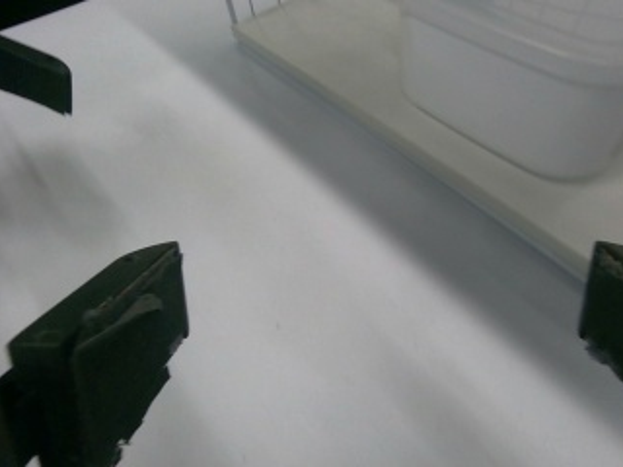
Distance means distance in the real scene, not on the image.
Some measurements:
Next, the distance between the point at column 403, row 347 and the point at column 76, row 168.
0.216 m
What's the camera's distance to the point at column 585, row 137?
0.161 m
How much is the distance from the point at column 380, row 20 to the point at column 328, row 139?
0.110 m
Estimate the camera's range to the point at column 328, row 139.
0.248 m
